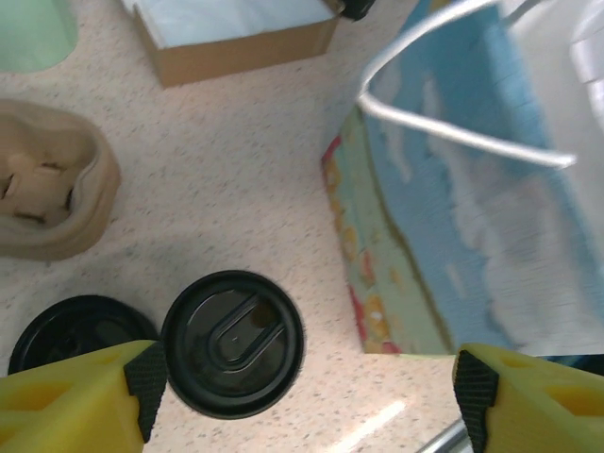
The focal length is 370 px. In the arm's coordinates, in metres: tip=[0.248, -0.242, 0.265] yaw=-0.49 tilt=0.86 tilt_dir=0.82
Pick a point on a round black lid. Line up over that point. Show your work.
Round black lid: at (233, 343)
Where the gripper would land: (242, 360)
Gap right in the image ~ -0.006 m
Gap up in the image ~ 0.008 m
Image right, in the arm's axes = (cos(yaw), sin(yaw)) = (cos(-0.49), sin(-0.49)) = (0.882, -0.471)
Image up, in the arm's axes = (-sin(yaw), cos(yaw)) = (0.471, 0.882)
Move = gap right * image right + gap up * image up = -0.006 * (0.882, -0.471) + 0.008 * (0.471, 0.882) = (-0.002, 0.010) m
New position = tip + move = (0.248, -0.242) + (-0.002, 0.010) = (0.246, -0.232) m
Distance to move = sqrt((-0.002)**2 + 0.010**2) = 0.010 m
Lined up to begin with (within 0.02 m)? 0.010 < 0.02, so yes
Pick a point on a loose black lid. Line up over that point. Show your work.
Loose black lid: at (80, 336)
Where the gripper would land: (242, 360)
Gap right in the image ~ -0.108 m
Gap up in the image ~ 0.014 m
Image right, in the arm's axes = (cos(yaw), sin(yaw)) = (cos(-0.49), sin(-0.49)) = (0.882, -0.471)
Image up, in the arm's axes = (-sin(yaw), cos(yaw)) = (0.471, 0.882)
Move = gap right * image right + gap up * image up = -0.108 * (0.882, -0.471) + 0.014 * (0.471, 0.882) = (-0.089, 0.063) m
New position = tip + move = (0.248, -0.242) + (-0.089, 0.063) = (0.159, -0.179) m
Distance to move = sqrt((-0.089)**2 + 0.063**2) = 0.109 m
Lined up to begin with (within 0.02 m)? 0.109 >= 0.02, so no
